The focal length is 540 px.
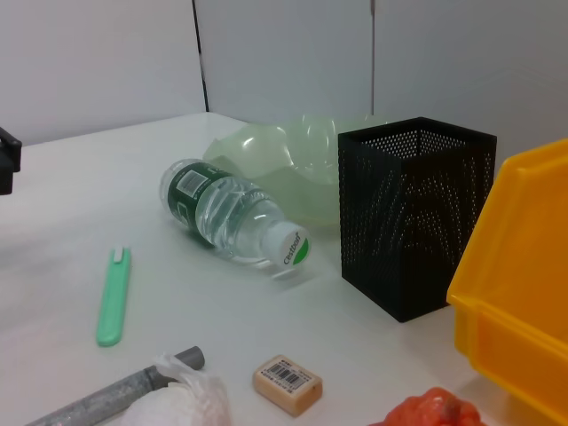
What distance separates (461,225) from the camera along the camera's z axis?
33.9cm

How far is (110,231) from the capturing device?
0.501 metres

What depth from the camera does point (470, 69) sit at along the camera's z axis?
51.8cm

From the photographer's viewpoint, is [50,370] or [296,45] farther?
[296,45]

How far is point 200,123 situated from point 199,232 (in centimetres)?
45.9

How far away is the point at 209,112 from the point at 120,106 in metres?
0.149

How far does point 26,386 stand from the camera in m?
0.310

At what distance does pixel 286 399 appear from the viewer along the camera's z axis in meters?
0.275

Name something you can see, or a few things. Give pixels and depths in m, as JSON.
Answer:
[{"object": "bottle", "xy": [231, 217], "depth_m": 0.415}]

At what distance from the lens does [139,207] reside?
1.816 feet

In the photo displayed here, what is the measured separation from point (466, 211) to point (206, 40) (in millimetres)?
665

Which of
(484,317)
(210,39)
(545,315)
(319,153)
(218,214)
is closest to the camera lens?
(484,317)

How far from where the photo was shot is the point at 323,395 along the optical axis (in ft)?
0.950

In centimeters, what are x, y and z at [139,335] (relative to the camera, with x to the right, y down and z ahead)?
(-9.7, 7.8, 35.0)

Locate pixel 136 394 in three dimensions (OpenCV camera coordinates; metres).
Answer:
(-0.081, 0.095, 0.286)

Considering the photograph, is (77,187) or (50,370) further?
(77,187)

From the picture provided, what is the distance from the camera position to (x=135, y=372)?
12.44 inches

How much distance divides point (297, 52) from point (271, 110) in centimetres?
11.3
